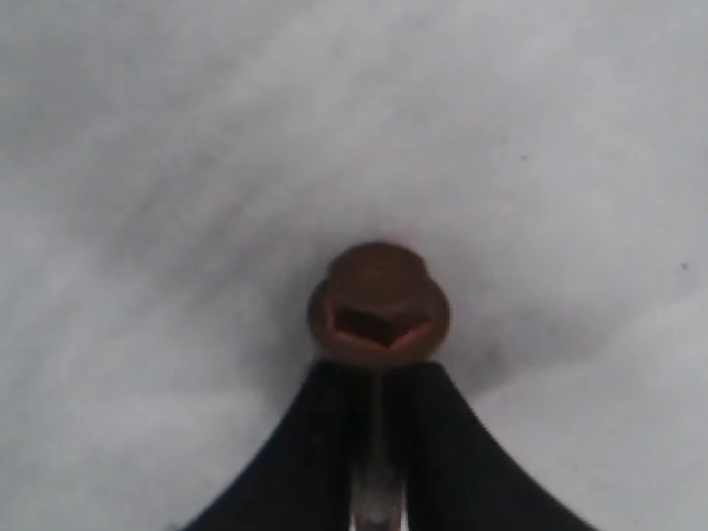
Estimate the distance from the camera to the bolt near <380, 317>. [cm]
Answer:
9 cm
the depth at the spot at <331, 257> (cm)?
Answer:
10 cm
Where along the depth axis is the spot at <183, 28>, counting from the camera (cm)?
Answer:
8 cm
Distance of the spot at <185, 168> from the lens (cm)?
Answer:
9 cm
If I'm looking through this camera, how far away is the spot at <188, 49> (cm)?
Answer:
8 cm
what depth is the spot at <138, 304> at
[cm]
Answer:
10 cm
